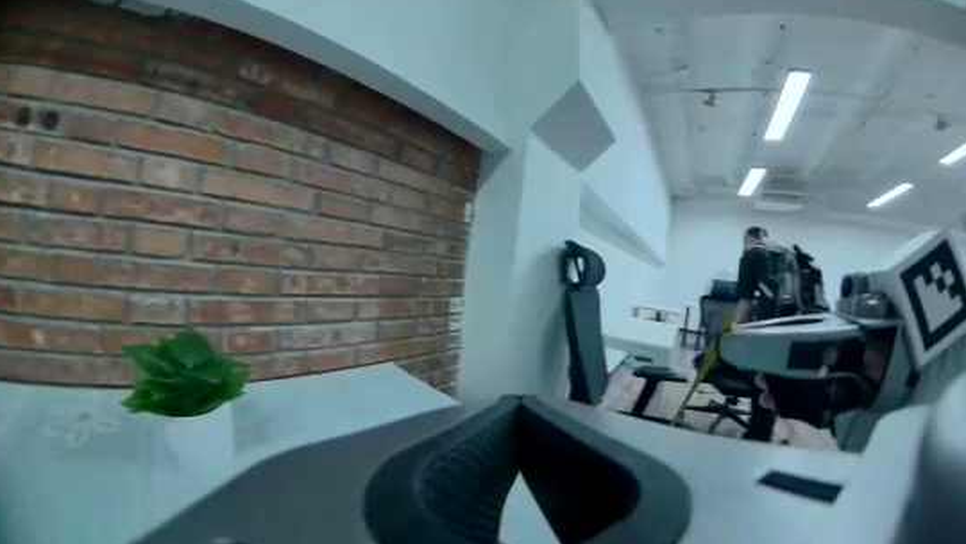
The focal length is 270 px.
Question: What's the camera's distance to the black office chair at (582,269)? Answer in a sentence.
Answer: Looking through the camera, the black office chair at (582,269) is about 89.9 cm away.

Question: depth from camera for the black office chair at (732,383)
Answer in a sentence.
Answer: The picture puts the black office chair at (732,383) at a depth of 140.2 cm.

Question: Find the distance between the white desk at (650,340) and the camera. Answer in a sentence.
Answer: The camera's distance to the white desk at (650,340) comes out to 121.6 cm.

